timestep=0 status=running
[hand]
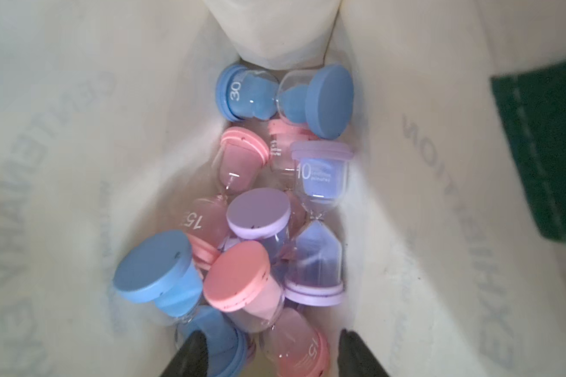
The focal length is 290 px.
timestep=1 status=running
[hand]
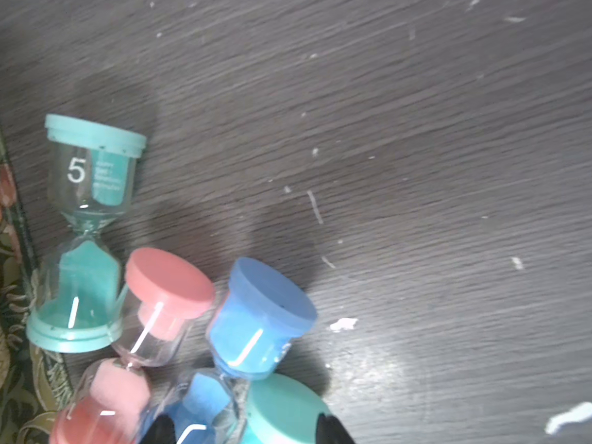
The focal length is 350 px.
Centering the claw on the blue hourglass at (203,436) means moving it 2.7 cm to the left and 6.9 cm down.
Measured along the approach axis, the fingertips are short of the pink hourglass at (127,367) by 6.7 cm.
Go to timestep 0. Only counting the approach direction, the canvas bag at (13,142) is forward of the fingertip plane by 2.5 cm.
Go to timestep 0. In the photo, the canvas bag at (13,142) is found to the left of the gripper.
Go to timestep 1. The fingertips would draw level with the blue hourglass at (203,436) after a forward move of 4.6 cm.
